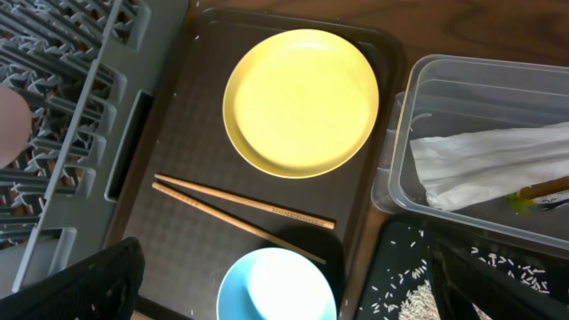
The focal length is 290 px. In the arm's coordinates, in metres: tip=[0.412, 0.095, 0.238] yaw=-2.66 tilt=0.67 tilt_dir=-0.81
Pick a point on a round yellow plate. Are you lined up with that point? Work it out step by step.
Round yellow plate: at (300, 99)
Going straight down, the gripper lands at: (327, 234)
Error right in the image ≈ -0.029 m
Error up in the image ≈ 0.163 m
Image right, in the arm's axes = (cos(yaw), sin(yaw)) = (cos(-2.66), sin(-2.66)) = (-0.886, -0.463)
Image up, in the arm's axes = (-sin(yaw), cos(yaw)) = (0.463, -0.886)
Move = error right × image right + error up × image up = -0.029 × (-0.886, -0.463) + 0.163 × (0.463, -0.886) = (0.101, -0.131) m
Goal = tip + move = (0.412, 0.095) + (0.101, -0.131) = (0.513, -0.036) m
Length of the move = √(0.101² + (-0.131)²) = 0.165 m
Lined up (within 0.02 m)? 0.165 ≥ 0.02, so no
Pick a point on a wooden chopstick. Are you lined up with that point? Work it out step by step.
Wooden chopstick: at (196, 187)
Going straight down, the gripper lands at: (327, 234)
Error right in the image ≈ -0.164 m
Error up in the image ≈ 0.055 m
Image right, in the arm's axes = (cos(yaw), sin(yaw)) = (cos(-2.66), sin(-2.66)) = (-0.886, -0.463)
Image up, in the arm's axes = (-sin(yaw), cos(yaw)) = (0.463, -0.886)
Move = error right × image right + error up × image up = -0.164 × (-0.886, -0.463) + 0.055 × (0.463, -0.886) = (0.171, 0.027) m
Goal = tip + move = (0.412, 0.095) + (0.171, 0.027) = (0.583, 0.122) m
Length of the move = √(0.171² + 0.027²) = 0.173 m
Lined up (within 0.02 m)? 0.173 ≥ 0.02, so no
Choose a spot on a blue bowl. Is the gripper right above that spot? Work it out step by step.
Blue bowl: at (252, 300)
Going straight down, the gripper lands at: (327, 234)
Error right in the image ≈ -0.085 m
Error up in the image ≈ -0.075 m
Image right, in the arm's axes = (cos(yaw), sin(yaw)) = (cos(-2.66), sin(-2.66)) = (-0.886, -0.463)
Image up, in the arm's axes = (-sin(yaw), cos(yaw)) = (0.463, -0.886)
Move = error right × image right + error up × image up = -0.085 × (-0.886, -0.463) + (-0.075) × (0.463, -0.886) = (0.041, 0.106) m
Goal = tip + move = (0.412, 0.095) + (0.041, 0.106) = (0.453, 0.201) m
Length of the move = √(0.041² + 0.106²) = 0.114 m
Lined up (within 0.02 m)? 0.114 ≥ 0.02, so no
